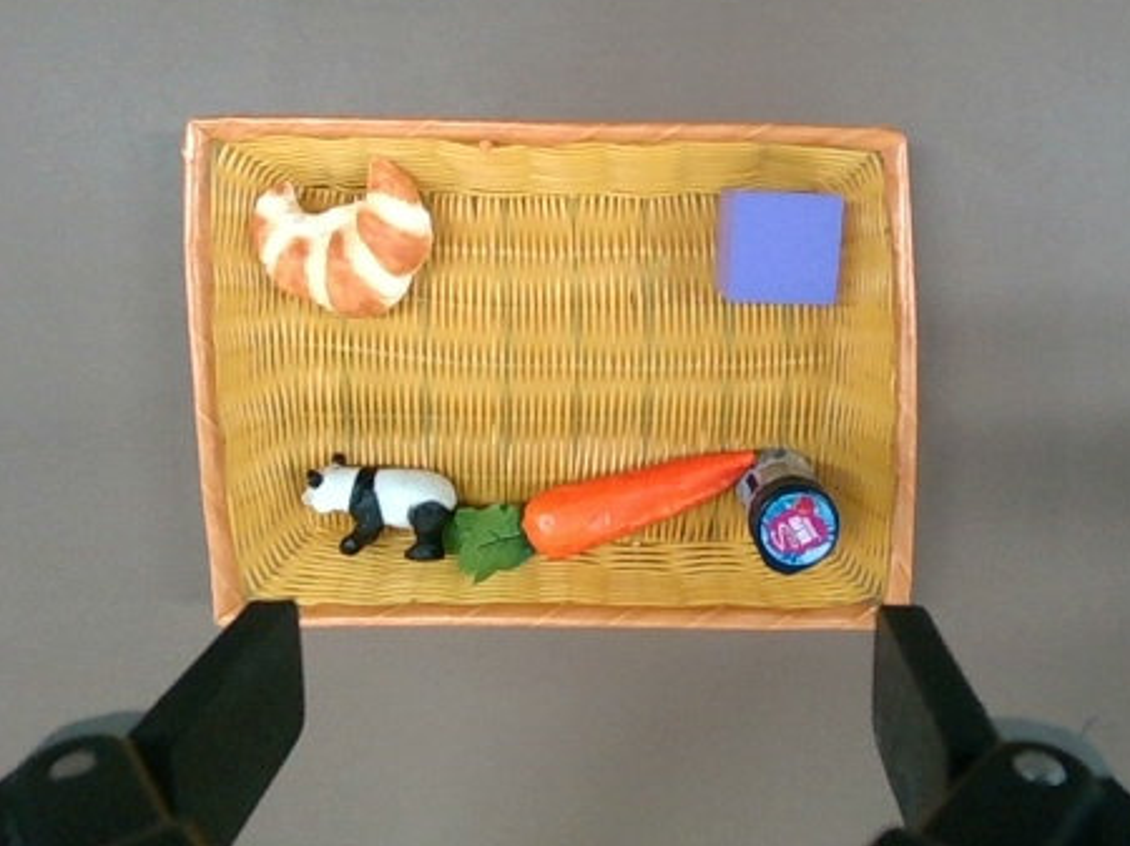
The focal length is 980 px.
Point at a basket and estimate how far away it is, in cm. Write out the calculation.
Pixel: (566, 345)
Endpoints: (195, 370), (913, 375)
Apparent size = sqrt((913 - 195)^2 + (375 - 370)^2) = 718 px
True size: about 39.6 cm
Distance from the camera = focal length * true size / apparent size = 980 * 39.6 / 718 = 54.1 cm
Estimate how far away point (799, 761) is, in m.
0.624
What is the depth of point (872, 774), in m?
0.626
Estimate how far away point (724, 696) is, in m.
0.619
